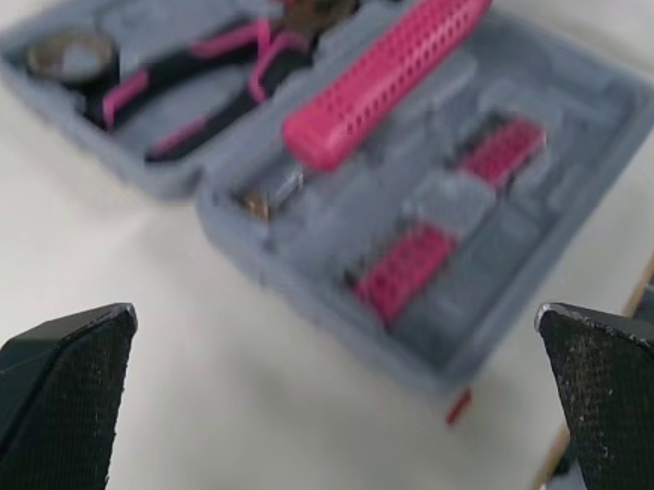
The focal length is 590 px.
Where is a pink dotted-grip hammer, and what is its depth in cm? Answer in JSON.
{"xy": [327, 129], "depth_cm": 19.9}
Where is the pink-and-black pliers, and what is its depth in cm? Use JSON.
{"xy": [276, 47], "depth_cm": 27.9}
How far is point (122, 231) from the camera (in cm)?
23.8
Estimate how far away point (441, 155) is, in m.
0.261
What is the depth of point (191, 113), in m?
0.265
